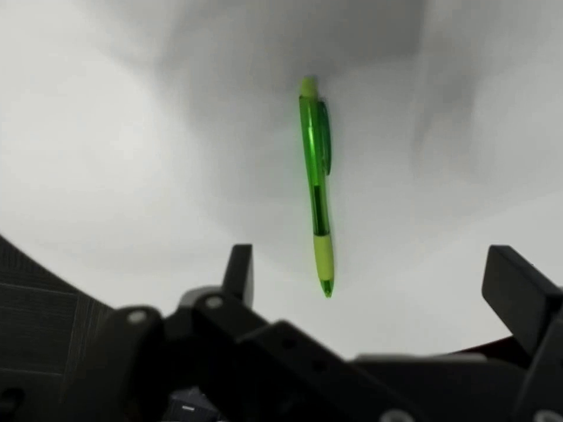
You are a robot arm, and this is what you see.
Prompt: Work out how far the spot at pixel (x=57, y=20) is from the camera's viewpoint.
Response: 194 mm.

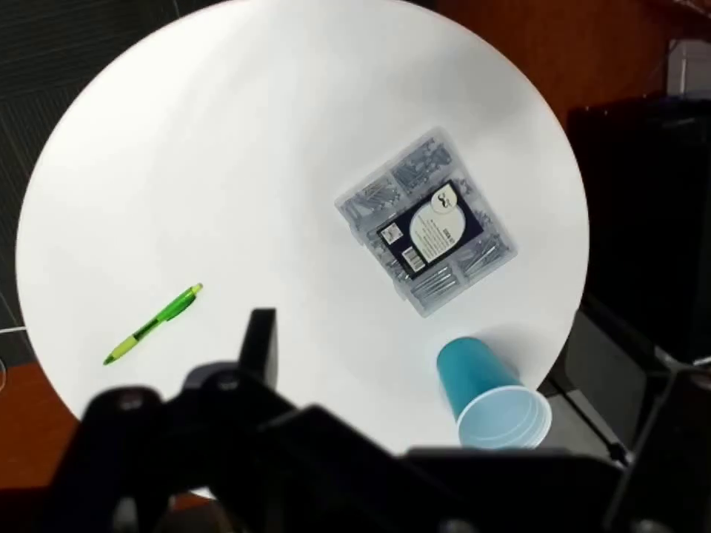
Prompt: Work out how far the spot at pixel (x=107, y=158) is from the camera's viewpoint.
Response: 489 mm.

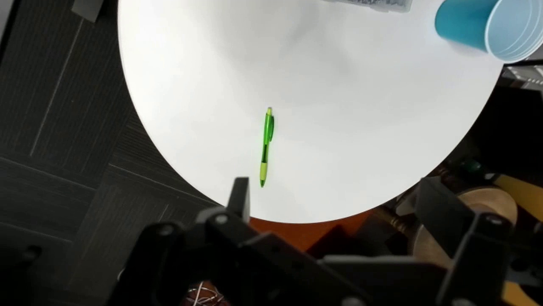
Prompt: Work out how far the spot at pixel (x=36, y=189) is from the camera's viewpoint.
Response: 1152 mm.

